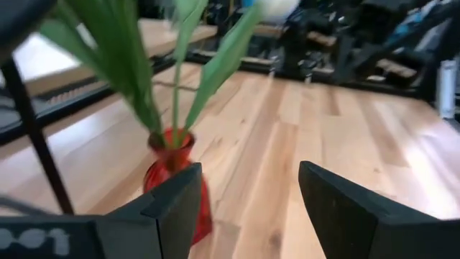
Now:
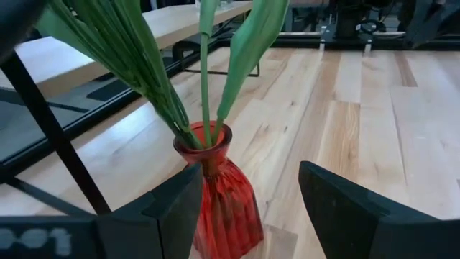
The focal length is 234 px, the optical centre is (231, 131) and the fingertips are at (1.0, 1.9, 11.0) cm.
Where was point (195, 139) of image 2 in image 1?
[165, 140]
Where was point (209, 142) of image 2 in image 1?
[176, 144]
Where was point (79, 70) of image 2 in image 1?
[60, 74]
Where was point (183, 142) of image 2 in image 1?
[156, 140]
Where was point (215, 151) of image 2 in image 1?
[181, 152]
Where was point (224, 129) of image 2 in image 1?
[189, 135]
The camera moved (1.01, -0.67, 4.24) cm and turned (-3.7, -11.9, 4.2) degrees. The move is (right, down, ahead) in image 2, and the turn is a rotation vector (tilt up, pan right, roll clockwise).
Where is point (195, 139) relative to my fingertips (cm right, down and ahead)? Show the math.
Same point in image 1: (165, 140)
Lens distortion: small
With the camera's turn undone = (165, 140) rotated by (3.7, 11.9, -4.2) degrees = (216, 128)
Shift in x = 216 - 195 = 21 px
Pixels from centre = 216 - 231 = -15 px
Depth = (focal length × move right - pixels from centre × move ahead) / shift = (234 × 1.01 - (-15) × 4.24) / 21 = (236.34 - (-63.6)) / 21 = 299.94 / 21 = 14.3 cm
Right of the camera = (x - centre x) × depth / focal length = (195 - 231) × 14.3 / 234 = -2.2 cm
Down from the camera = (y - centre y) × depth / focal length = (139 - 131) × 14.3 / 234 = 0.5 cm
From the fingertips = (right, down, depth) - fingertips = (-2.2, 0.5, 14.3) - (1.0, 1.9, 11.0) = (-3.2, -1.4, 3.3) cm
Would the fingertips close on that exact spot? no
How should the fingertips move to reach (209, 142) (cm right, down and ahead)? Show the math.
Same point in image 1: (176, 144)
Lens distortion: small
With the camera's turn undone = (176, 144) rotated by (3.7, 11.9, -4.2) degrees = (226, 131)
Shift in x = 226 - 209 = 17 px
Pixels from centre = 226 - 231 = -5 px
Depth = (focal length × move right - pixels from centre × move ahead) / shift = (234 × 1.01 - (-5) × 4.24) / 17 = (236.34 - (-21.2)) / 17 = 257.54 / 17 = 15.1 cm
Right of the camera = (x - centre x) × depth / focal length = (209 - 231) × 15.1 / 234 = -1.4 cm
Down from the camera = (y - centre y) × depth / focal length = (142 - 131) × 15.1 / 234 = 0.7 cm
From the fingertips = (right, down, depth) - fingertips = (-1.4, 0.7, 15.1) - (1.0, 1.9, 11.0) = (-2.4, -1.2, 4.1) cm
Would the fingertips close on that exact spot? no
